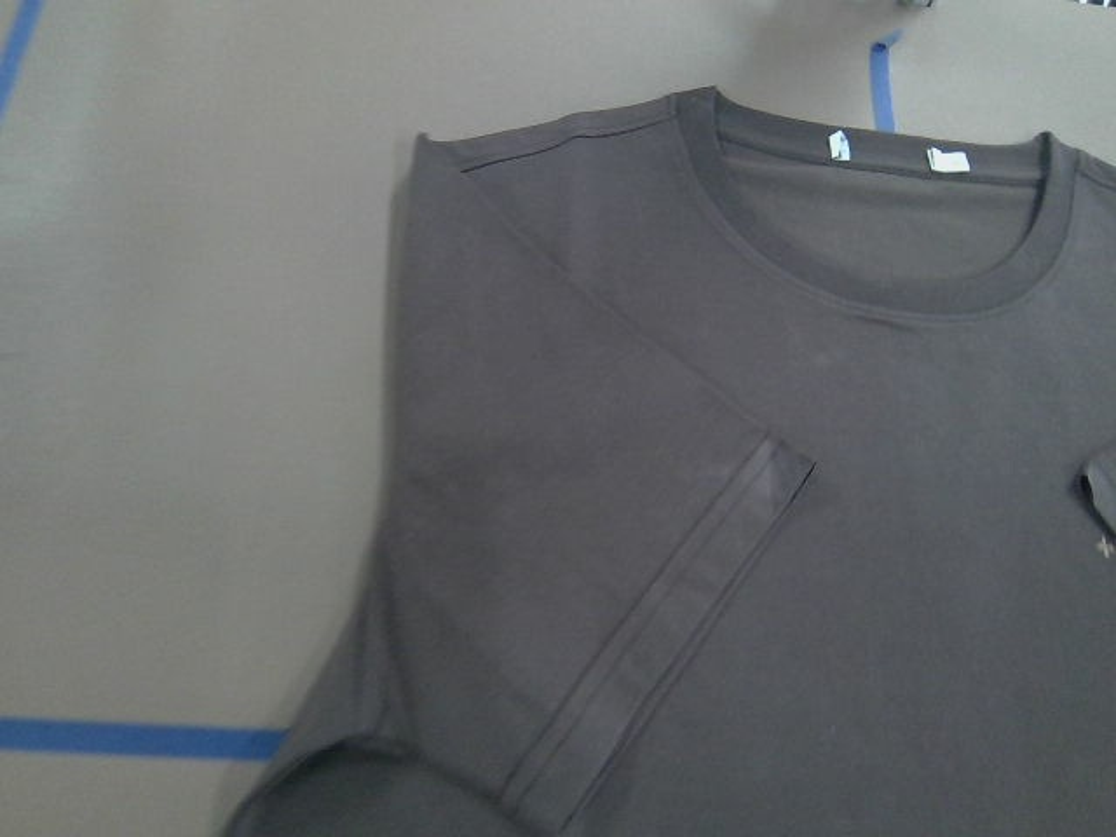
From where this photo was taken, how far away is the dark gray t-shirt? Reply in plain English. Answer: The distance from the camera to the dark gray t-shirt is 31.8 cm.
